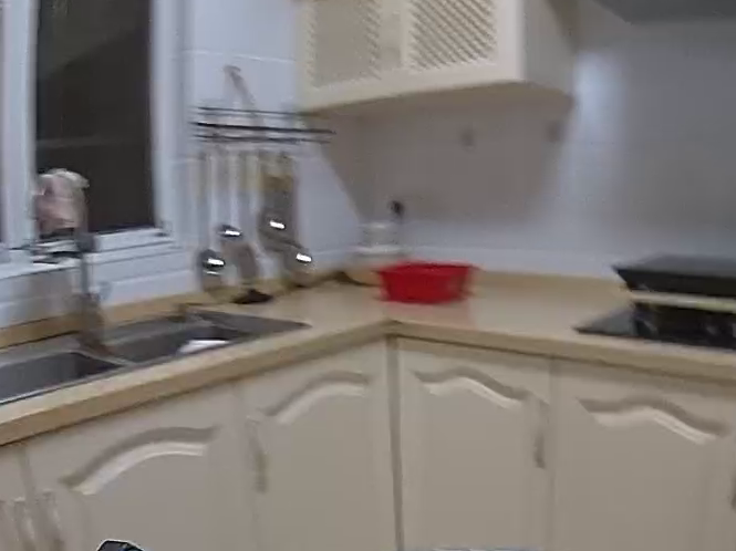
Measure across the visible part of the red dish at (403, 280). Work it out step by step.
True size ~ 23.4 cm
Edges: (380, 281), (469, 284)
Size in the image = sqrt((469 - 380)**2 + (284 - 281)**2) = 89 px
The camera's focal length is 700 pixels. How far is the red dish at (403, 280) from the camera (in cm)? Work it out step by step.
Distance = focal length * true size / size in the image = 700 * 23.4 / 89 = 184.0 cm
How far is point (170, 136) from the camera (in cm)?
179.2
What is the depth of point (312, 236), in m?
2.171
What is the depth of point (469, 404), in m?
1.641
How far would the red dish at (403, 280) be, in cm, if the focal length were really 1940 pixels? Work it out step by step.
Distance = focal length * true size / size in the image = 1940 * 23.4 / 89 = 510.1 cm
